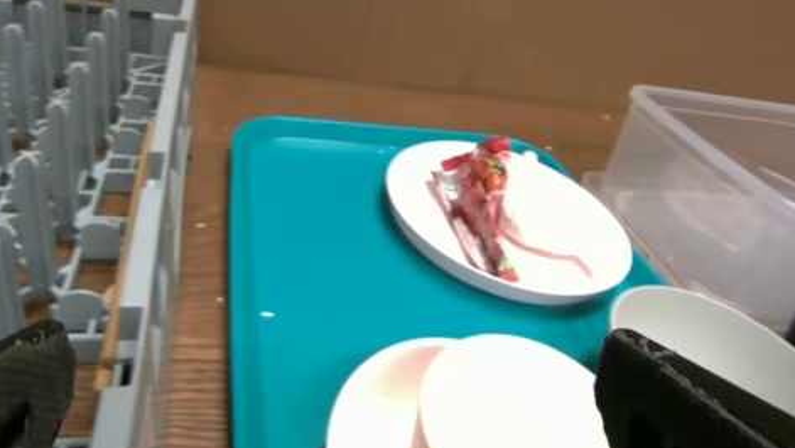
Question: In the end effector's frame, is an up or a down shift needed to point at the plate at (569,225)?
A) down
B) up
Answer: A

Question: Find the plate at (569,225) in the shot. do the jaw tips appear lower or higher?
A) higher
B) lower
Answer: B

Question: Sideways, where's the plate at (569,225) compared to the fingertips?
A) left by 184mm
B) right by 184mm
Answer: B

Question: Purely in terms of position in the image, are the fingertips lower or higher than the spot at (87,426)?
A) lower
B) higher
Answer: B

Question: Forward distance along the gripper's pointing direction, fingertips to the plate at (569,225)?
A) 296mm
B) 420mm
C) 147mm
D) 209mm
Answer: A

